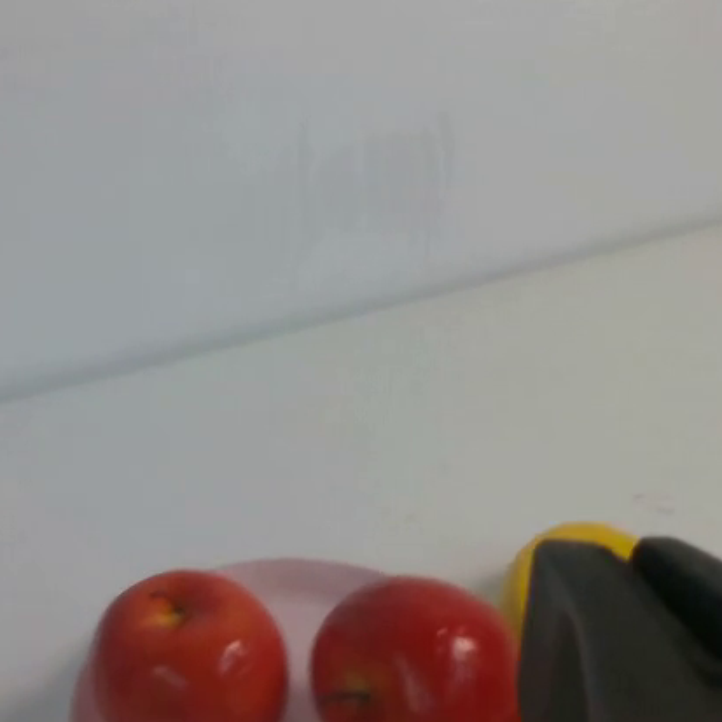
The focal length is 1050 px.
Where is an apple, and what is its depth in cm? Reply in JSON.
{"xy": [187, 661], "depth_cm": 39.6}
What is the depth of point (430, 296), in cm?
85.5
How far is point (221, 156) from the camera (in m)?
0.732
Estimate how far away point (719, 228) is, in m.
0.869
